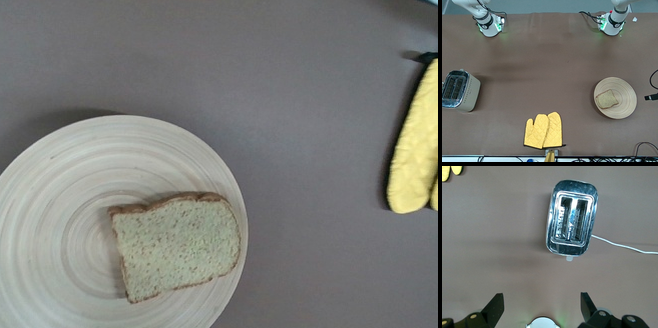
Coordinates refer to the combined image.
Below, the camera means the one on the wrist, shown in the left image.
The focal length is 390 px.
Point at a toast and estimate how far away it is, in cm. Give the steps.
Location: (175, 245)
Edge pixels: (120, 255), (240, 231)
Size in pixels = √((240 − 120)² + (255 − 231)²) = 122 px
Actual size ≈ 14.0 cm
Distance = focal length × actual size ÷ size in pixels = 390 × 14.0 ÷ 122 = 44.8 cm
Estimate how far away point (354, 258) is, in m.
0.61
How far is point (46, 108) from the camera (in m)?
0.39
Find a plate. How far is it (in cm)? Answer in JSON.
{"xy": [43, 257], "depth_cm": 41.8}
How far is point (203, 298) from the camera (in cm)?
48.6
